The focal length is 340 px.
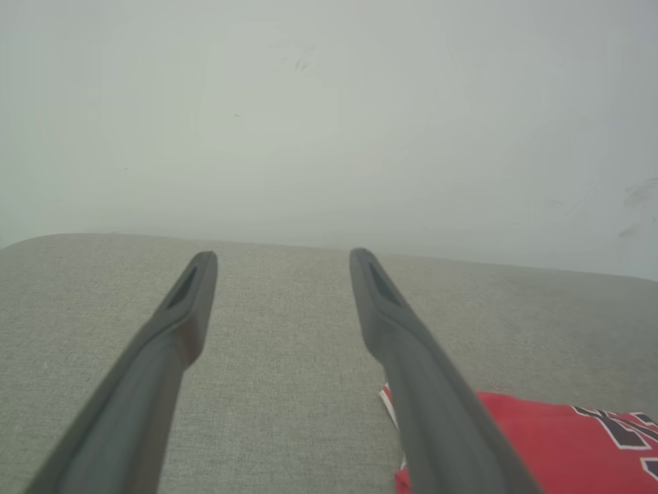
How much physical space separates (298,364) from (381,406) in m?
0.075

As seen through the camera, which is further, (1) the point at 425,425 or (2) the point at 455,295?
(2) the point at 455,295

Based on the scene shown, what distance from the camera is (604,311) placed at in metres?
0.450

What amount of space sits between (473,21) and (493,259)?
0.467m

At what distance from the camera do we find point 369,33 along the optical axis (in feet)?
1.784

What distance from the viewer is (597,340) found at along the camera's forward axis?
15.34 inches

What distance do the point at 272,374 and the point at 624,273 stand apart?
908 millimetres

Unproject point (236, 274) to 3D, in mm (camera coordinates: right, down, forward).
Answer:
(-115, 34, 409)

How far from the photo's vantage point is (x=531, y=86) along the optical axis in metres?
0.610

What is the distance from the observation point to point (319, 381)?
282mm

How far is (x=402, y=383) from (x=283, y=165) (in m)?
0.595

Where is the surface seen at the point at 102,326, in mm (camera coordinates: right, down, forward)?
(-212, 75, 295)

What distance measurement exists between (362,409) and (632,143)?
2.550ft

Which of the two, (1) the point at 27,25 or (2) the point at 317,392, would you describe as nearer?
(2) the point at 317,392

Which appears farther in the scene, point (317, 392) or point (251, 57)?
point (251, 57)

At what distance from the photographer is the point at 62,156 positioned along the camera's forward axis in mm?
581

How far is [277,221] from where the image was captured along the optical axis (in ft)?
2.220

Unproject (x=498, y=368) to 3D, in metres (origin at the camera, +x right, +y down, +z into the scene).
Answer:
(0.157, 0.113, 0.327)

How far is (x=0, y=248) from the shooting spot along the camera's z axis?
65.8 cm

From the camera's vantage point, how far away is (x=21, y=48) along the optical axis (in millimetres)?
492

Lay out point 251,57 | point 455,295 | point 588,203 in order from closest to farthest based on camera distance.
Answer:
point 455,295 < point 251,57 < point 588,203

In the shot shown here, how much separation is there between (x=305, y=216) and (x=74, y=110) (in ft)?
1.533

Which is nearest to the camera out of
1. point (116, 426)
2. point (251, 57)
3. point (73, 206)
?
point (116, 426)
